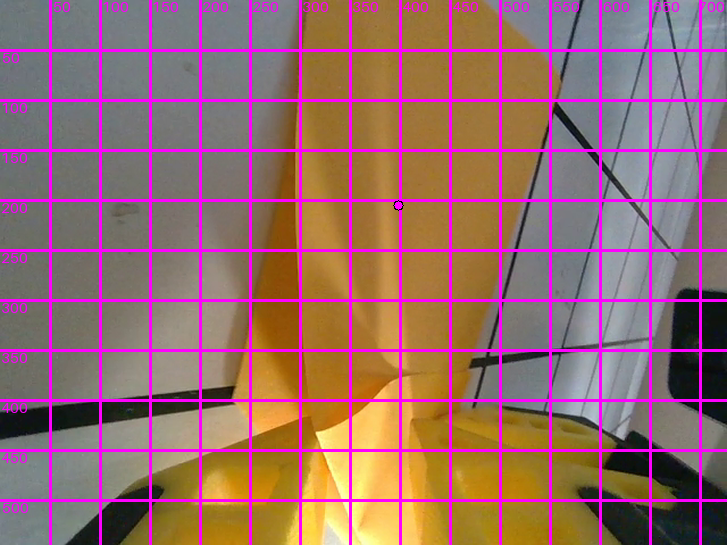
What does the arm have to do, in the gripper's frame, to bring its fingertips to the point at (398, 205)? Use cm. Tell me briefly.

Move the gripper 0.7 cm to the right, 3.9 cm up and 3.8 cm forward.

